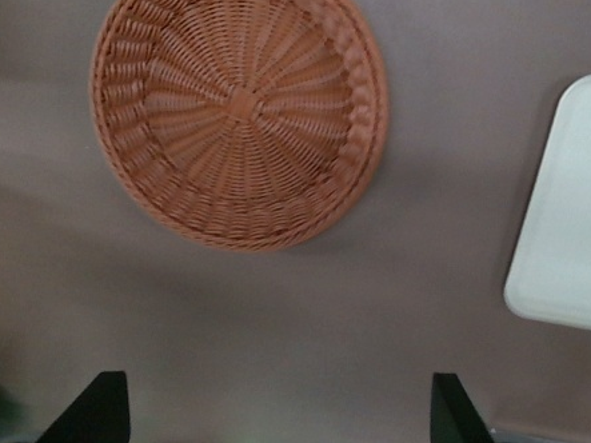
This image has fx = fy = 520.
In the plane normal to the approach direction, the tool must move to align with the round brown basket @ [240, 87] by 69mm to the left and 120mm up.
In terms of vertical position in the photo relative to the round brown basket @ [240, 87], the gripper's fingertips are further down.
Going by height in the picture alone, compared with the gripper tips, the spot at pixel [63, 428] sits lower.
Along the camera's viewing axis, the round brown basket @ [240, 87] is 531mm out.
